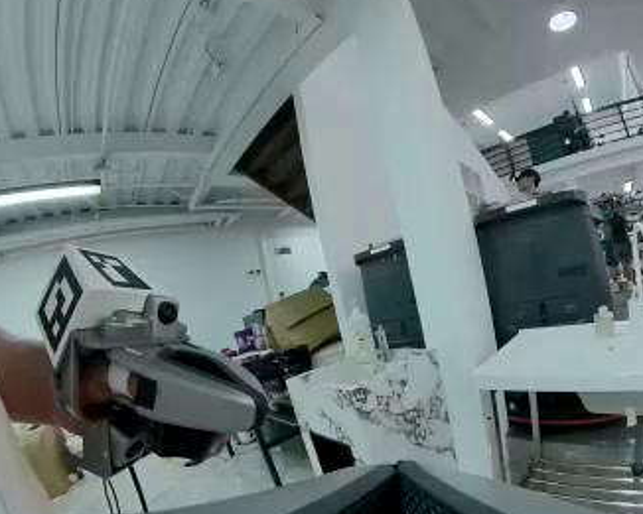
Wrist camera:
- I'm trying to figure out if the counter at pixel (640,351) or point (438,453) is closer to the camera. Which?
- The closer one is the counter at pixel (640,351).
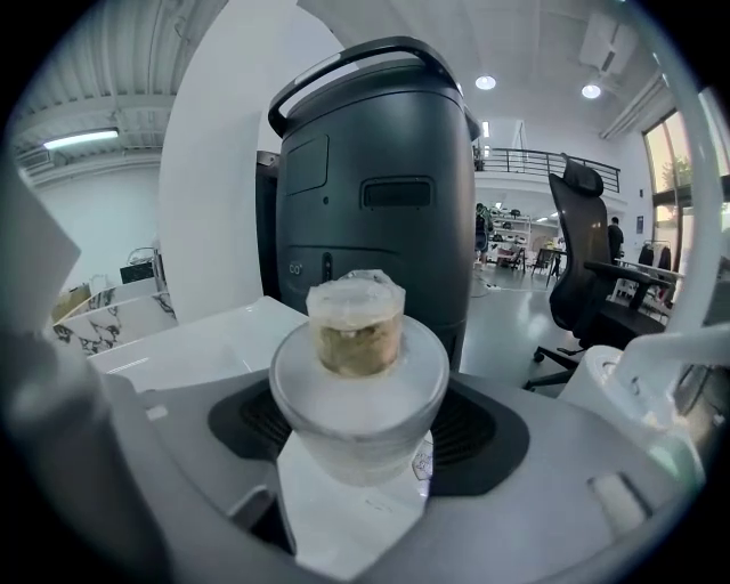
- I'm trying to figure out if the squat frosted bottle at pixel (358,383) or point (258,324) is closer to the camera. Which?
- The closer one is the squat frosted bottle at pixel (358,383).
